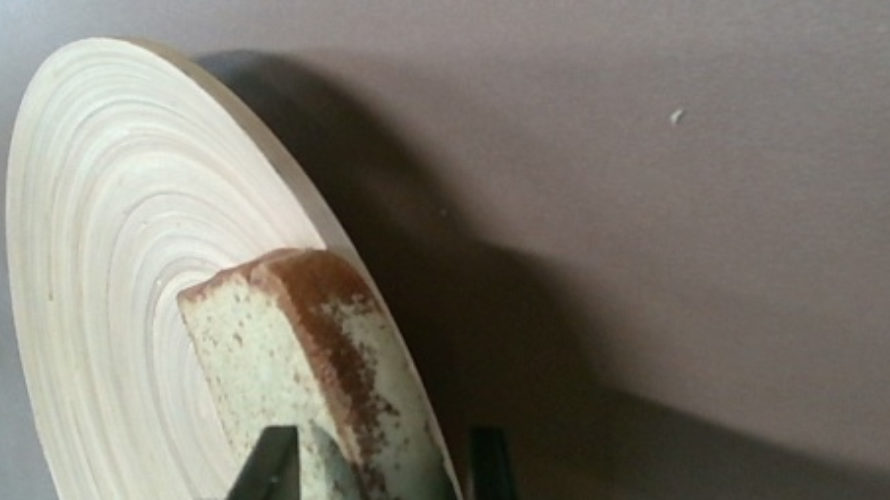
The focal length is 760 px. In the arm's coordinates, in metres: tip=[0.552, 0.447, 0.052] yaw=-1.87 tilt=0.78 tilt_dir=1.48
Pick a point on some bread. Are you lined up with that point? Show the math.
Bread: pixel (361, 467)
Going straight down, the gripper lands at: (384, 471)
Error right in the picture: about 0.003 m
Error up in the picture: about 0.007 m
Picture right, in the arm's axes = (cos(yaw), sin(yaw)) = (cos(-1.87), sin(-1.87)) = (-0.295, -0.956)
Picture up, in the arm's axes = (-sin(yaw), cos(yaw)) = (0.956, -0.295)
Move = error right * picture right + error up * picture up = 0.003 * (-0.295, -0.956) + 0.007 * (0.956, -0.295) = (0.006, -0.005) m
Goal = tip + move = (0.552, 0.447) + (0.006, -0.005) = (0.558, 0.442) m
Distance to move = sqrt(0.006^2 + (-0.005)^2) = 0.008 m
Lined up (within 0.02 m)? 0.008 < 0.02, so yes
